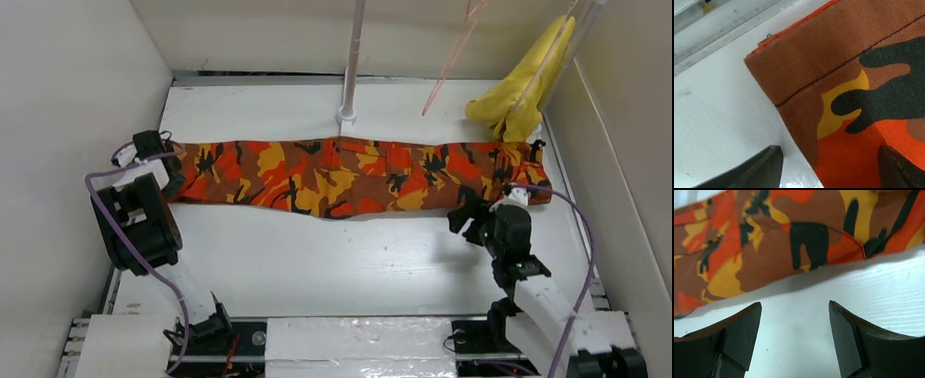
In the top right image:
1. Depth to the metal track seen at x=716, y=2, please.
About 17.9cm
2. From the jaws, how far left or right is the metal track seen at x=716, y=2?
7.3cm to the left
